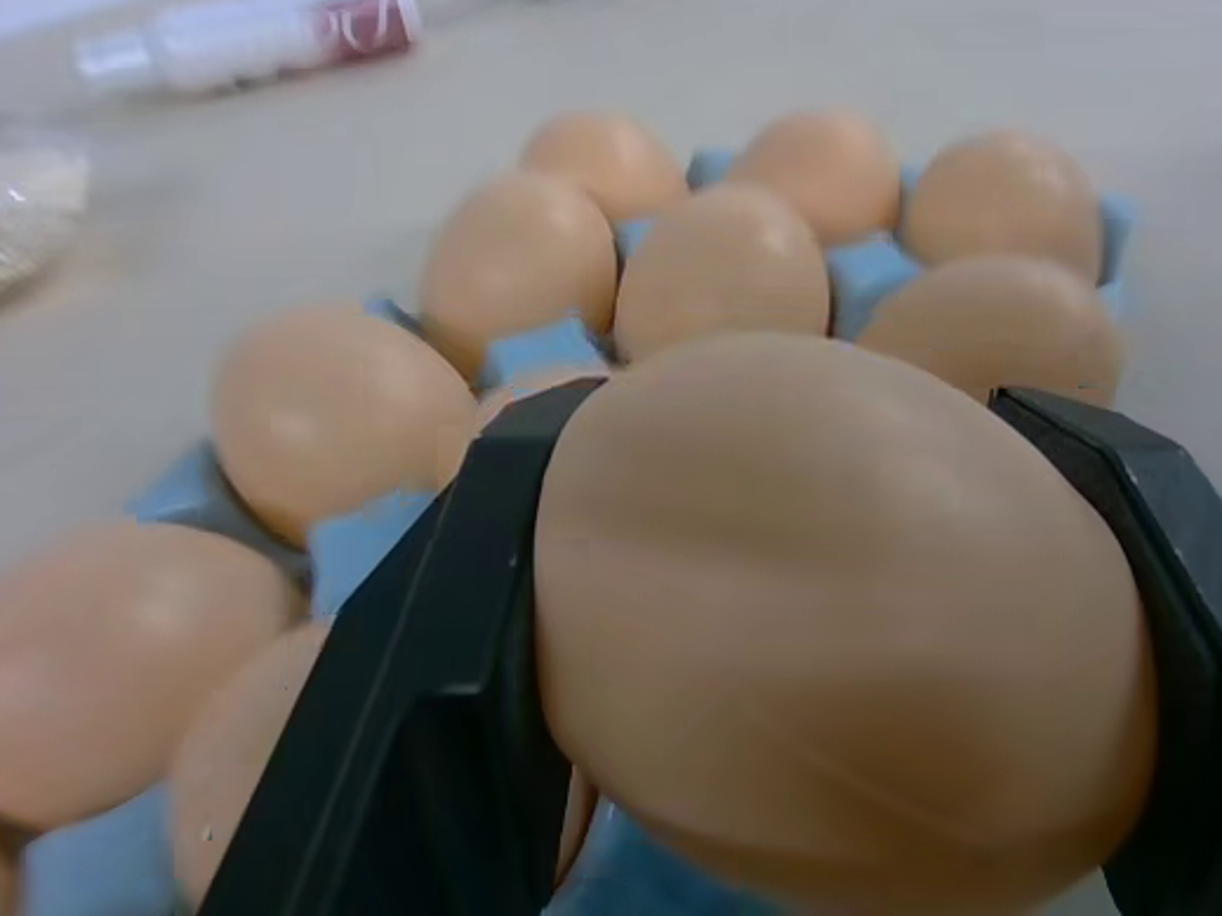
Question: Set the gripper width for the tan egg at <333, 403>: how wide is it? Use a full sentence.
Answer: The physical width of the tan egg at <333, 403> comes out to 3.8 centimeters.

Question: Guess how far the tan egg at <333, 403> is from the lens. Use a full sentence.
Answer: From the viewpoint of this photo, the tan egg at <333, 403> is 15.5 centimeters away.

